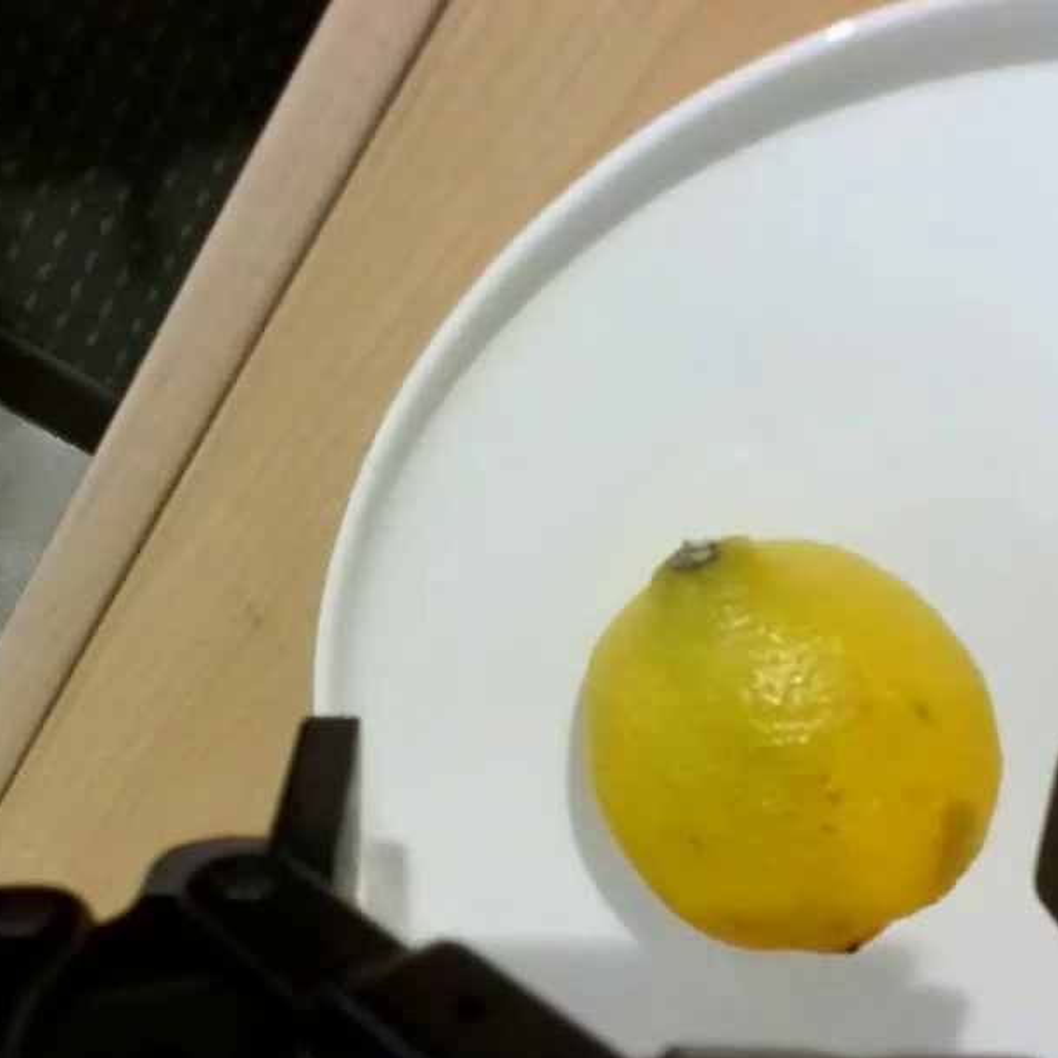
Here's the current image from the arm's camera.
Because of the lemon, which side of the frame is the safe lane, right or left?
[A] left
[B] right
[A]
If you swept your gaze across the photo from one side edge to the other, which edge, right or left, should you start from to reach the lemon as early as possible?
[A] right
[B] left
[A]
